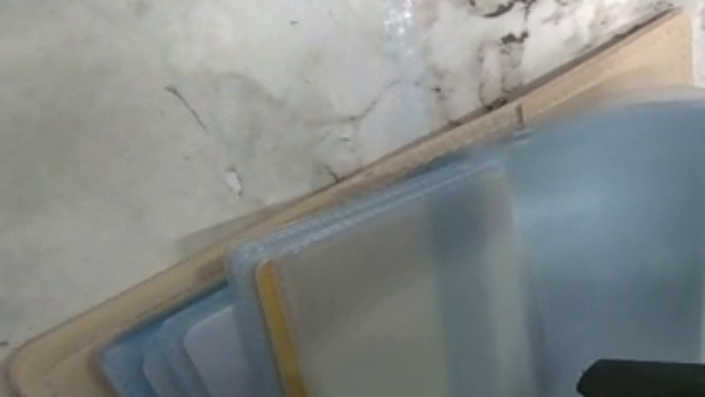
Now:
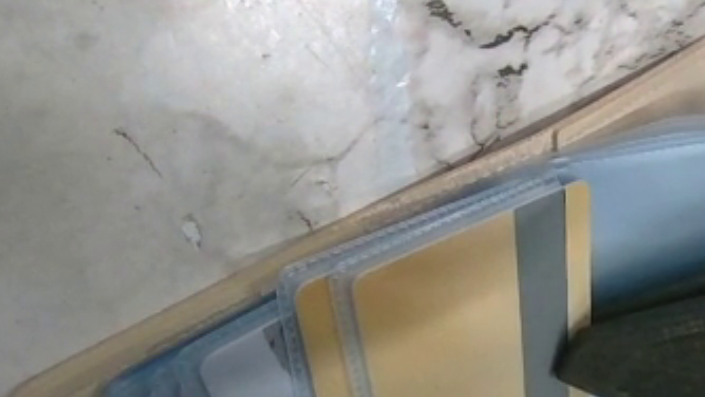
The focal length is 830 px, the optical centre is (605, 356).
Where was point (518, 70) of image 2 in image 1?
[519, 38]
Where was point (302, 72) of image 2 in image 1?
[326, 38]
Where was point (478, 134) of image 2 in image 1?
[485, 97]
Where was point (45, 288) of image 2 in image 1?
[110, 229]
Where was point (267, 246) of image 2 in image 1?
[299, 197]
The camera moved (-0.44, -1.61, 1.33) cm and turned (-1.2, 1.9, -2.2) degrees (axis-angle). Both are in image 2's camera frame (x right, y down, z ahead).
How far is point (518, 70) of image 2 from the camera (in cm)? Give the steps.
In image 1: (519, 38)
Lens distortion: small
With the camera's turn undone = (519, 38) rotated by (1.2, -1.9, 2.2) degrees = (503, 13)
Shift in y = 13 - 70 = -57 px
Pixels from centre = 13 - 356 = -343 px
Depth = (focal length * move down - pixels from centre * move ahead) / shift = (830 * (-1.61) - (-343) * 1.33) / (-57) = (-1336.3 - (-456.19)) / (-57) = -880.11 / (-57) = 15.4 cm
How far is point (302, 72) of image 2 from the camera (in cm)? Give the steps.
In image 1: (326, 38)
Lens distortion: small
With the camera's turn undone = (326, 38) rotated by (1.2, -1.9, 2.2) degrees = (306, 3)
Shift in y = 3 - 72 = -69 px
Pixels from centre = 3 - 356 = -353 px
Depth = (focal length * move down - pixels from centre * move ahead) / shift = (830 * (-1.61) - (-353) * 1.33) / (-69) = (-1336.3 - (-469.49)) / (-69) = -866.81 / (-69) = 12.6 cm
